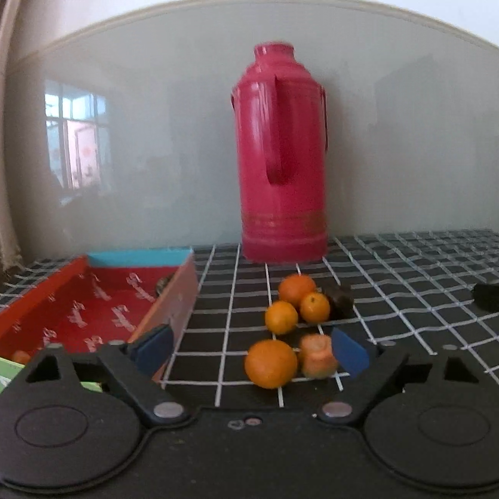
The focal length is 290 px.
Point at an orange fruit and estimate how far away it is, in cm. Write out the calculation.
Pixel: (270, 362)
Edges: (244, 364), (297, 364)
Span in pixels = 297 - 244 = 53 px
Real span ≈ 3.8 cm
Distance = focal length × real span / span in pixels = 290 × 3.8 / 53 = 20.8 cm
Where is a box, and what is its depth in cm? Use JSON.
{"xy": [99, 298], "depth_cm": 34.8}
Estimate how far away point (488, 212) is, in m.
0.57
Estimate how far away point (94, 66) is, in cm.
45.4
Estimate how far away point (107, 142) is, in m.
0.52
